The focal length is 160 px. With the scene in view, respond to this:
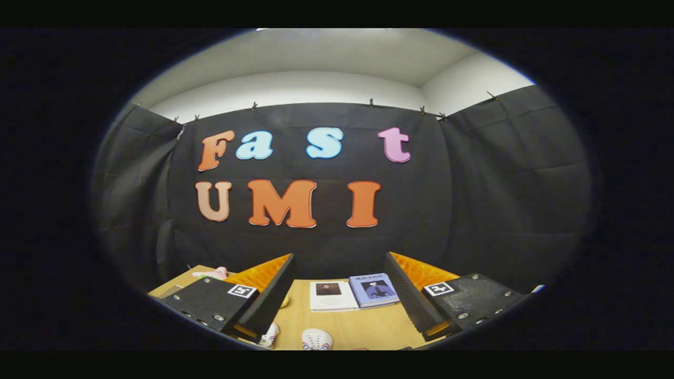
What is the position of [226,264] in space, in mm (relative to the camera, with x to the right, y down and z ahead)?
(-648, 453, 673)

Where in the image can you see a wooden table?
(363, 323)

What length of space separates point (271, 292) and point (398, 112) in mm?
921

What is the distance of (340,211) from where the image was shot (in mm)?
731

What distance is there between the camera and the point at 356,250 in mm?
734

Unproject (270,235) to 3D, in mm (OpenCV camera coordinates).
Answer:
(-330, 240, 702)

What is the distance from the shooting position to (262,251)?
2.291 feet

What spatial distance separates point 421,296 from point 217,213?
931mm

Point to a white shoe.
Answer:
[316,339]

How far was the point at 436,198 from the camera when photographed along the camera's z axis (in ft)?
2.51

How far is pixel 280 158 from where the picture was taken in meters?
0.71

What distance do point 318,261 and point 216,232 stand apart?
0.60 metres

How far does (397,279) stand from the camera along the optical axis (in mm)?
103

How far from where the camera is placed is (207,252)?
0.66 m

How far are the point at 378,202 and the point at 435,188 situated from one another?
0.36 meters

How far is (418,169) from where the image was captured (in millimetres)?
764
